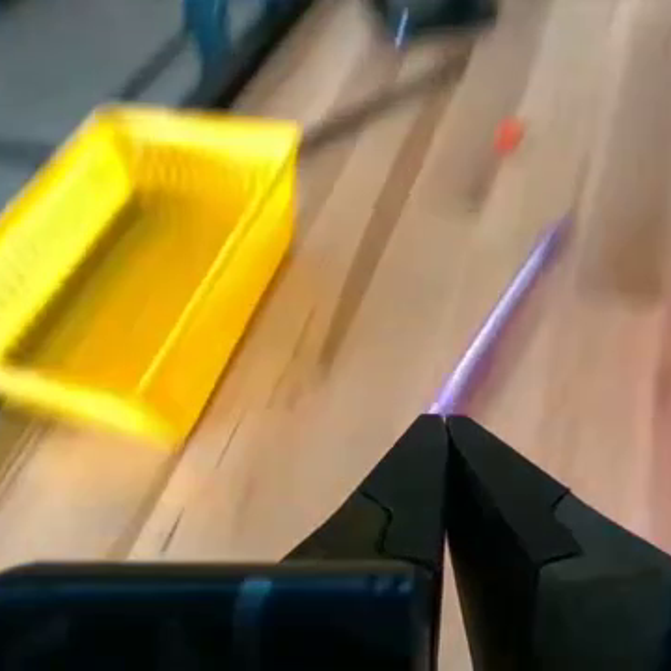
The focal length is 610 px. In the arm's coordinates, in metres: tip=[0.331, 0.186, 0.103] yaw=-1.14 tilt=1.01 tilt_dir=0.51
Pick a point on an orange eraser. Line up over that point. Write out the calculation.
Orange eraser: pixel (511, 129)
Going straight down, the gripper lands at: (469, 609)
Gap right in the picture ≈ 0.043 m
Gap up in the picture ≈ 0.266 m
Picture right, in the arm's axes = (cos(yaw), sin(yaw)) = (cos(-1.14), sin(-1.14)) = (0.418, -0.909)
Picture up, in the arm's axes = (-sin(yaw), cos(yaw)) = (0.909, 0.418)
Move = gap right · picture right + gap up · picture up = 0.043 · (0.418, -0.909) + 0.266 · (0.909, 0.418) = (0.260, 0.072) m
Target = tip + move = (0.331, 0.186) + (0.260, 0.072) = (0.591, 0.258) m
Length of the move = √(0.260² + 0.072²) = 0.270 m
Lined up before moving (within 0.02 m)? 0.270 ≥ 0.02, so no
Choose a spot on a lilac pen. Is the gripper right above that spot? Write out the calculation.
Lilac pen: pixel (450, 399)
Going straight down, the gripper lands at: (469, 609)
Gap right in the picture ≈ -0.002 m
Gap up in the picture ≈ 0.081 m
Picture right, in the arm's axes = (cos(yaw), sin(yaw)) = (cos(-1.14), sin(-1.14)) = (0.418, -0.909)
Picture up, in the arm's axes = (-sin(yaw), cos(yaw)) = (0.909, 0.418)
Move = gap right · picture right + gap up · picture up = -0.002 · (0.418, -0.909) + 0.081 · (0.909, 0.418) = (0.073, 0.036) m
Target = tip + move = (0.331, 0.186) + (0.073, 0.036) = (0.404, 0.222) m
Length of the move = √(0.073² + 0.036²) = 0.081 m
Lined up (within 0.02 m)? 0.081 ≥ 0.02, so no
